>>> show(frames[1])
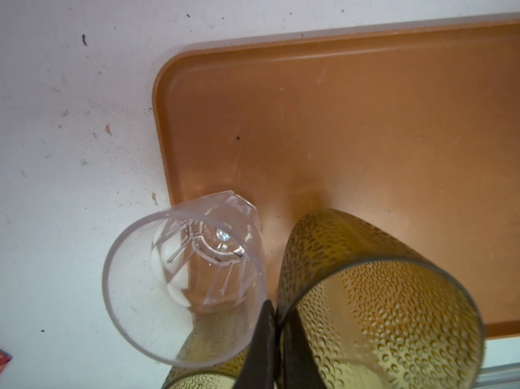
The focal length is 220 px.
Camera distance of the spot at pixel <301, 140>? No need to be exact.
18 cm

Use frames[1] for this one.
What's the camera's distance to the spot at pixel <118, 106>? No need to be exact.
19 cm

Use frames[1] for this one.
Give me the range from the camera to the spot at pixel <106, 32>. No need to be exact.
18 cm

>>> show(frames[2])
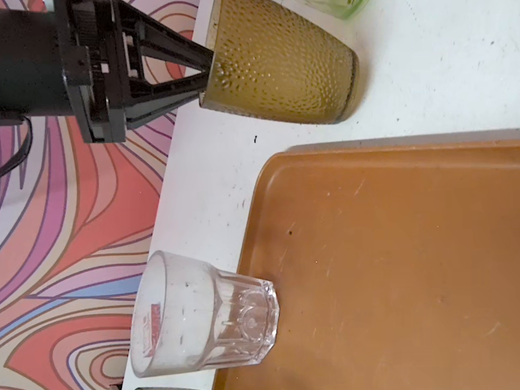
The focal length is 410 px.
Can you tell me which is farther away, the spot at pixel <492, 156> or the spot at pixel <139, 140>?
The spot at pixel <139, 140>

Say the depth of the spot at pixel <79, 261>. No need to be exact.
72 cm

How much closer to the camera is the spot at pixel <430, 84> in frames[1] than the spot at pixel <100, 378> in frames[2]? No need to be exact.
56 cm

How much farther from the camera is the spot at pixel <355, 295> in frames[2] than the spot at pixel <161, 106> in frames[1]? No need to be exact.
7 cm

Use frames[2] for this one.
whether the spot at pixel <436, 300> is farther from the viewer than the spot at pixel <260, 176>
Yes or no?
No

